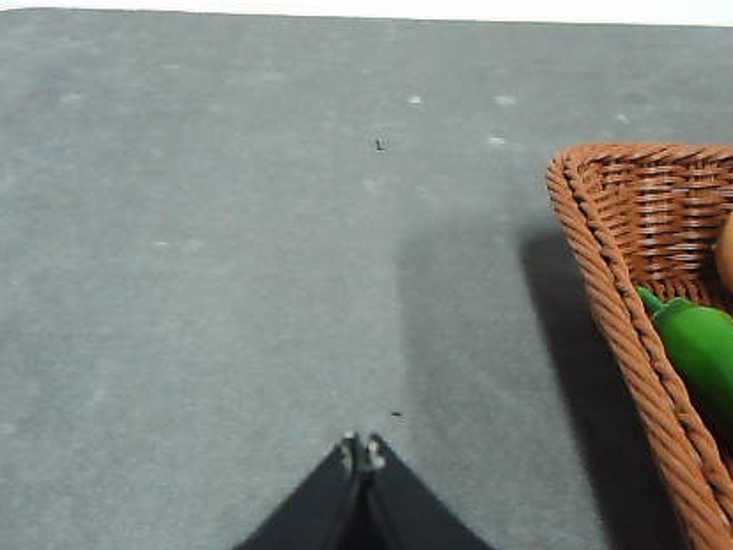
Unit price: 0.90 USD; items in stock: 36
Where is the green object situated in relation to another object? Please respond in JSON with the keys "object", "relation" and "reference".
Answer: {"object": "green object", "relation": "in", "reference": "wicker basket"}
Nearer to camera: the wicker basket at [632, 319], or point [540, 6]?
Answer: The wicker basket at [632, 319].
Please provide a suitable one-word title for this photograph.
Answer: Produce
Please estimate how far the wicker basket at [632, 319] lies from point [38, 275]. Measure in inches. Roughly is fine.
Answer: 10 inches.
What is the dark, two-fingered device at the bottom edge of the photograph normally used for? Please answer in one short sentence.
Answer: It is normally used for grasping and holding objects.
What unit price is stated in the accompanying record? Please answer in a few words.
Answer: 0.90 USD
